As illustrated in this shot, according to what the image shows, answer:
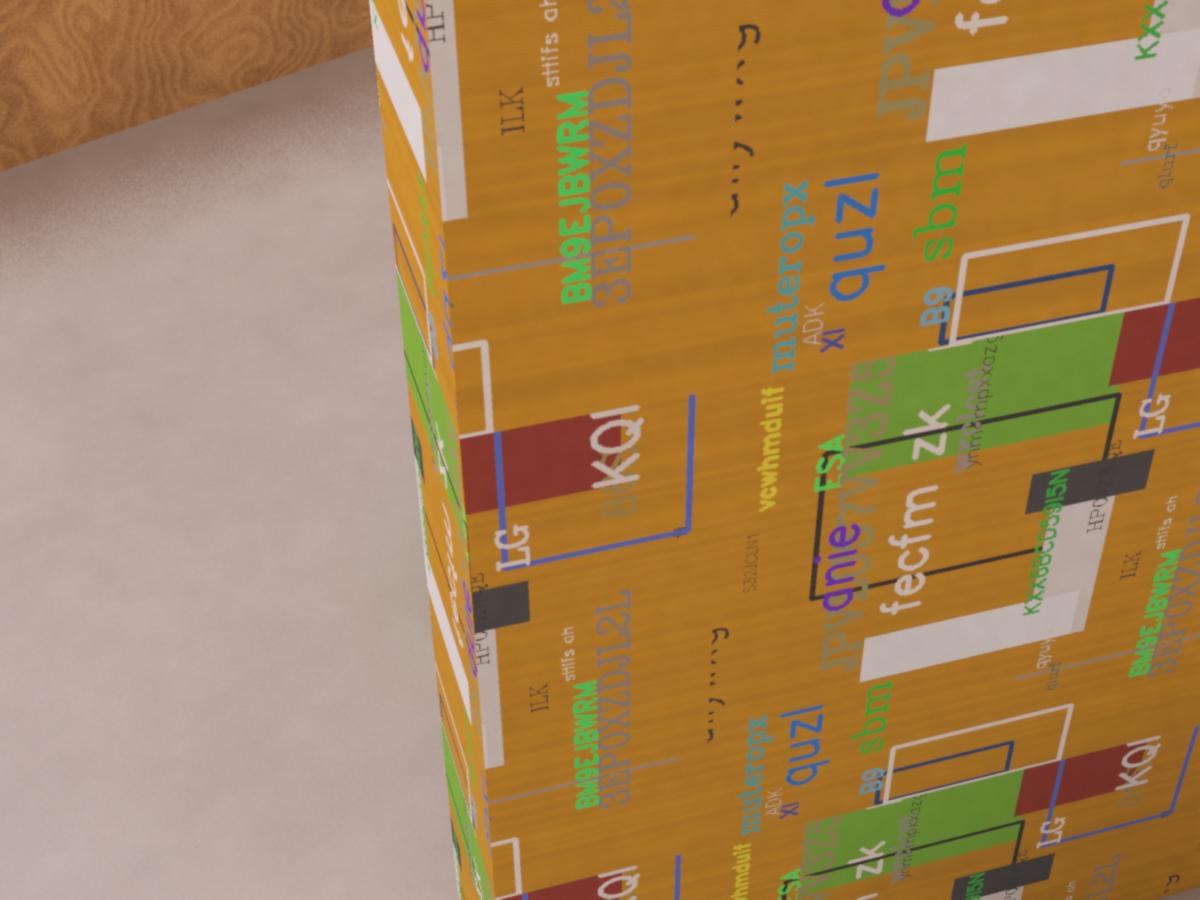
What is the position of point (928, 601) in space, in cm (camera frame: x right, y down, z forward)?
(6.9, 3.2, 37.6)

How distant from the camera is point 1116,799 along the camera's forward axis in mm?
444

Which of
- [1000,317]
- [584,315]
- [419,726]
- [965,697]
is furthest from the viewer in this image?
[419,726]

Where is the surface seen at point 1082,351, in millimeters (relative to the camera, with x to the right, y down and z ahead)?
(93, -19, 343)

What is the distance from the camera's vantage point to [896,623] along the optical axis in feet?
1.238

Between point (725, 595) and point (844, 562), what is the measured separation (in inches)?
1.01

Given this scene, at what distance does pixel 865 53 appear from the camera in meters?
0.286

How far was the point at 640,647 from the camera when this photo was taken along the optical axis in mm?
359

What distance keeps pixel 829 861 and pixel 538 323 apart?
0.605 feet

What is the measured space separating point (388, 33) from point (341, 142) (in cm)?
50.6

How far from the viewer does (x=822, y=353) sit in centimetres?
32.4

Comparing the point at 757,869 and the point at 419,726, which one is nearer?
the point at 757,869

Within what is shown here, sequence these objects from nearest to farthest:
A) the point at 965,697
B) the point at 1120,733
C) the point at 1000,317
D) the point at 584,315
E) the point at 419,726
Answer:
1. the point at 584,315
2. the point at 1000,317
3. the point at 965,697
4. the point at 1120,733
5. the point at 419,726

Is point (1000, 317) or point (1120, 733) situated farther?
point (1120, 733)

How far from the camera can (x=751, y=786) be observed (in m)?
0.398

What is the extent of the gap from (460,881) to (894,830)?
119mm

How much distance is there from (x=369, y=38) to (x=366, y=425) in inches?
11.60

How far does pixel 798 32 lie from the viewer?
28.0 cm

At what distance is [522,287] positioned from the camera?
0.296 m

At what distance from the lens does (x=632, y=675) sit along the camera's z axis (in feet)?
1.193

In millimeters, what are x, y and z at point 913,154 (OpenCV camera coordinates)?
(53, -50, 302)

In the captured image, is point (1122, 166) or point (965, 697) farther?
point (965, 697)

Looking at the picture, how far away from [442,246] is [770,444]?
0.080m
